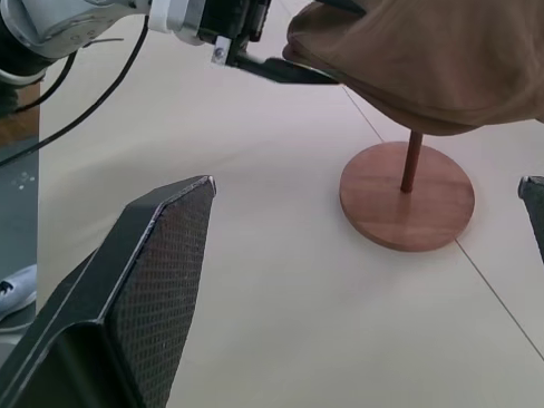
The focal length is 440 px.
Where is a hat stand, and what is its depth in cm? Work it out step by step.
Pixel: (406, 194)
Endpoints: (357, 155), (455, 238)
Apparent span = sqrt((455 - 357)^2 + (238 - 155)^2) = 128 px
True span: about 13.2 cm
Depth = focal length * true span / apparent span = 440 * 13.2 / 128 = 45.4 cm
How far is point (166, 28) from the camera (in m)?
0.292
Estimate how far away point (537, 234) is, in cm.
10.0
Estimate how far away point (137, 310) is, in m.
0.065
